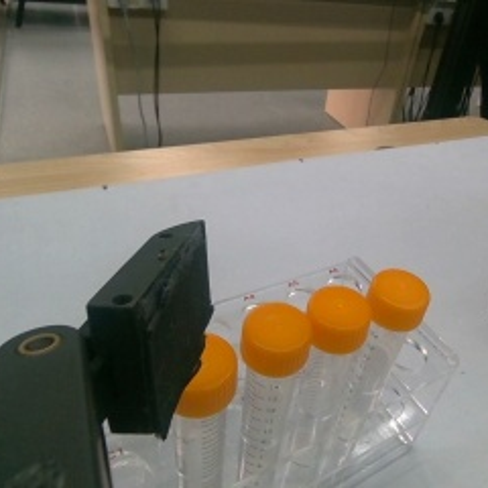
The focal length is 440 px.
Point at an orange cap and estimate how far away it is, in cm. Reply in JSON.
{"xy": [275, 330], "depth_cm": 12.9}
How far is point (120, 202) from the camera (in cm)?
37.6
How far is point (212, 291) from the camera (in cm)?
30.8
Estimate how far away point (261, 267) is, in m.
0.335
